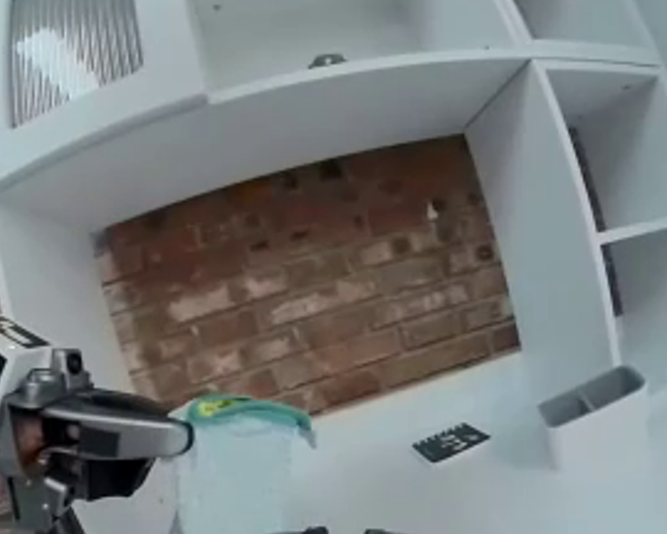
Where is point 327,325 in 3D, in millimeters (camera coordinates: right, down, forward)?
(-12, 109, 703)

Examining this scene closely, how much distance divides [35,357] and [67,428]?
0.060 m

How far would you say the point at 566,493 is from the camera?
30.6 cm

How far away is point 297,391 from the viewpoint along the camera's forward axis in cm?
68.0

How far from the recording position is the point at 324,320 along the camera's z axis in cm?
70.3

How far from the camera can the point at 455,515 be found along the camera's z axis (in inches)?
13.09

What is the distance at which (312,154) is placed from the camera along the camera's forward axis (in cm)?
63.7

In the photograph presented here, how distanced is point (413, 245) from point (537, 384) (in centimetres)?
35.5

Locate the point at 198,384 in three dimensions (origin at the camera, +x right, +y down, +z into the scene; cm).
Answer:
(-25.9, 21.6, 66.3)

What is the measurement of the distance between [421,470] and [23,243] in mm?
619

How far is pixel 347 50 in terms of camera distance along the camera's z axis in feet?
2.311

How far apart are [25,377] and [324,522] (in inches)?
14.39

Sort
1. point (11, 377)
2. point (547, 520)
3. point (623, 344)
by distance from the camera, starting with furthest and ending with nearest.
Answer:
point (623, 344) → point (547, 520) → point (11, 377)

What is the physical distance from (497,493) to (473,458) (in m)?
0.094

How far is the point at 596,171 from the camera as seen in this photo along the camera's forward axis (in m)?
0.682

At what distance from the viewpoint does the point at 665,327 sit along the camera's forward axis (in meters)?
0.561

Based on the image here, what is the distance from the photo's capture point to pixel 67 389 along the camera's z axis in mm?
247

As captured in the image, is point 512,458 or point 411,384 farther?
point 411,384

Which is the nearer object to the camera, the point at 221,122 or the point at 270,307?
the point at 221,122

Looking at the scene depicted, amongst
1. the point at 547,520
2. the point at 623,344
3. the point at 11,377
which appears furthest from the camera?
the point at 623,344

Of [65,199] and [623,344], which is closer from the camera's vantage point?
[65,199]

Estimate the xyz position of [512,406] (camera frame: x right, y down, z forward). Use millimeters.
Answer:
(307, 228, 561)

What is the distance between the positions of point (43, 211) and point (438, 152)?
71.1 centimetres
